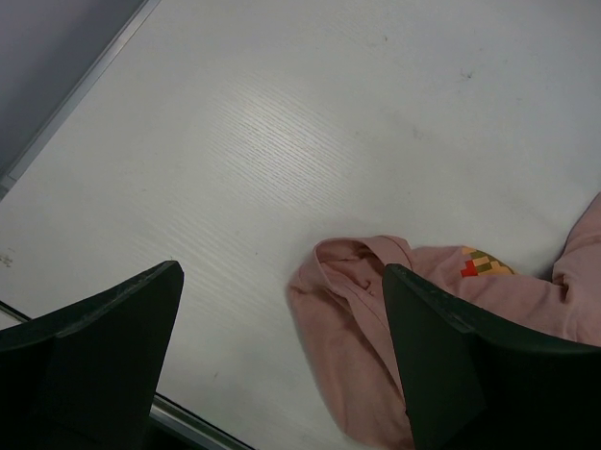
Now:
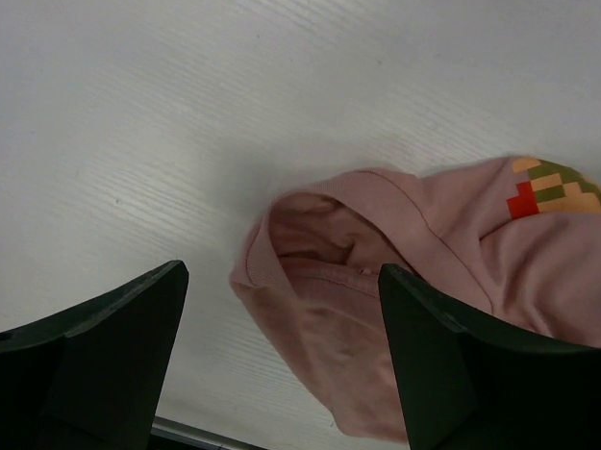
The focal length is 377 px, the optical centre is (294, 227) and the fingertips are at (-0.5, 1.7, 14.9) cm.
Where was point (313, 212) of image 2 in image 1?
[347, 260]
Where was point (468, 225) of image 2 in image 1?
[438, 277]
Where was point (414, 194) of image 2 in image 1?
[409, 254]
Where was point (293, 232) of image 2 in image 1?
[334, 271]
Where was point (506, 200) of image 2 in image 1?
[459, 270]
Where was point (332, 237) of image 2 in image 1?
[357, 277]
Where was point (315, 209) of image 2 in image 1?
[348, 259]
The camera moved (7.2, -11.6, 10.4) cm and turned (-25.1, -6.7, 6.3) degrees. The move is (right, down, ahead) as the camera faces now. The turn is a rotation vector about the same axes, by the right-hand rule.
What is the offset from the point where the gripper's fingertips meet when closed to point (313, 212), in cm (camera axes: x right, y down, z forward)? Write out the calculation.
Match in image 1: (347, 260)
Lens distortion: small
Without the rotation = (347, 260) rotated by (25.1, 6.7, -6.3) degrees = (392, 78)
Parallax in y = 78 − 212 = -134 px
Pixels from centre = 78 − 227 = -149 px
Depth = (focal length × move down − pixels from centre × move ahead) / parallax = (377 × (-11.6) − (-149) × 10.4) / (-134) = (-4373.2 − (-1549.6)) / (-134) = -2823.6 / (-134) = 21.1 cm
Right of the camera = (x − centre x) × depth / focal length = (313 − 294) × 21.1 / 377 = 1.1 cm
Down from the camera = (y − centre y) × depth / focal length = (212 − 227) × 21.1 / 377 = -0.8 cm
From the fingertips = (right, down, depth) − fingertips = (1.1, -0.8, 21.1) − (-0.5, 1.7, 14.9) = (1.6, -2.5, 6.2) cm
If I closed now, would that point be between the fingertips? no
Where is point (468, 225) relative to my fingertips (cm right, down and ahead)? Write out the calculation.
Match in image 1: (438, 277)
Lens distortion: small
Without the rotation = (438, 277) rotated by (25.1, 6.7, -6.3) degrees = (496, 85)
Parallax in y = 85 − 225 = -140 px
Pixels from centre = 85 − 227 = -142 px
Depth = (focal length × move down − pixels from centre × move ahead) / parallax = (377 × (-11.6) − (-142) × 10.4) / (-140) = (-4373.2 − (-1476.8)) / (-140) = -2896.4 / (-140) = 20.7 cm
Right of the camera = (x − centre x) × depth / focal length = (468 − 294) × 20.7 / 377 = 9.6 cm
Down from the camera = (y − centre y) × depth / focal length = (225 − 227) × 20.7 / 377 = -0.1 cm
From the fingertips = (right, down, depth) − fingertips = (9.6, -0.1, 20.7) − (-0.5, 1.7, 14.9) = (10.1, -1.8, 5.8) cm
If I closed now, would that point be between the fingertips? no
